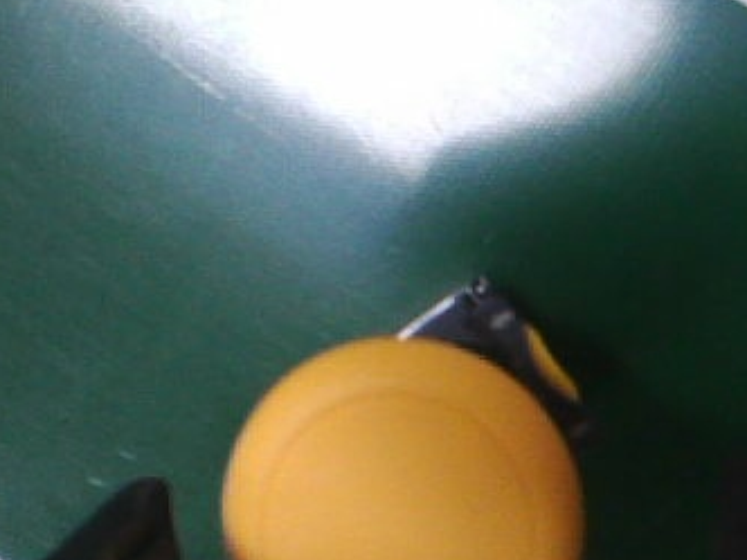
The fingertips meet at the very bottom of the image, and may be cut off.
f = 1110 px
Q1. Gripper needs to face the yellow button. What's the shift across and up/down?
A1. Left by 6 mm, then up by 4 mm

